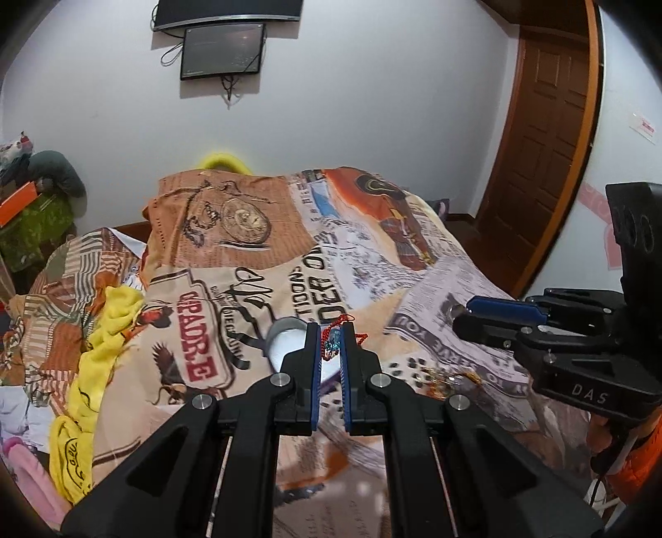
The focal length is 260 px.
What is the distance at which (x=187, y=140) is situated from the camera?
1045 mm

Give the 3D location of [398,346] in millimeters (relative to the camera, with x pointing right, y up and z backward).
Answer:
(76, -91, -274)

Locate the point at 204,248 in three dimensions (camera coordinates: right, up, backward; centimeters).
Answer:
(-26.0, 3.8, -47.0)

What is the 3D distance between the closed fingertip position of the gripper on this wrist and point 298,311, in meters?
0.220

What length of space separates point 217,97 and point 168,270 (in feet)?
3.438

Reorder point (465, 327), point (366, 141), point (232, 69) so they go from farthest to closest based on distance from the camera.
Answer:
point (366, 141) → point (232, 69) → point (465, 327)

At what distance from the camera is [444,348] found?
10.98 inches

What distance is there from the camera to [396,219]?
2.177 feet

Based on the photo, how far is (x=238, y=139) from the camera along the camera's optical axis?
3.788 feet

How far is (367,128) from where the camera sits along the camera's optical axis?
135.3 centimetres

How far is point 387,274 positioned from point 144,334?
14.66 inches

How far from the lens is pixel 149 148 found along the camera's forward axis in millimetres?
976

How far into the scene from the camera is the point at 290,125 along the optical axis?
120.8 centimetres

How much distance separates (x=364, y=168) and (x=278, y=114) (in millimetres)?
648

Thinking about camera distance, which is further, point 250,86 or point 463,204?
point 463,204

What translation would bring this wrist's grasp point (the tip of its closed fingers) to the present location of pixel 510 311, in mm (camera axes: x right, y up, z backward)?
(119, 5, -6)

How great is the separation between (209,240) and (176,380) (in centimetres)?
32.1

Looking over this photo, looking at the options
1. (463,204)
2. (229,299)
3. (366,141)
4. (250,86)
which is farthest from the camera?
(463,204)

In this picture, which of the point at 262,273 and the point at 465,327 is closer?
the point at 465,327

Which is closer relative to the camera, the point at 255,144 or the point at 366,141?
the point at 255,144

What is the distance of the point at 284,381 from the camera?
0.079 metres

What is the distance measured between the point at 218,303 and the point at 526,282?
1382 millimetres

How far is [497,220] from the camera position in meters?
1.785

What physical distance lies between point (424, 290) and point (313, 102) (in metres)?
1.231

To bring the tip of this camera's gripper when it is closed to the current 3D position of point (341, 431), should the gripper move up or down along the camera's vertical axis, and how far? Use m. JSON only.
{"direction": "down", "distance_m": 0.129}

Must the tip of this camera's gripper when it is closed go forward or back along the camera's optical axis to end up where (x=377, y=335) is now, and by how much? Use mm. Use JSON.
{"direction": "forward", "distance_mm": 178}

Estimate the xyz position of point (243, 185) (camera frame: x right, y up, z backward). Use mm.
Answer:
(-244, 225, -650)
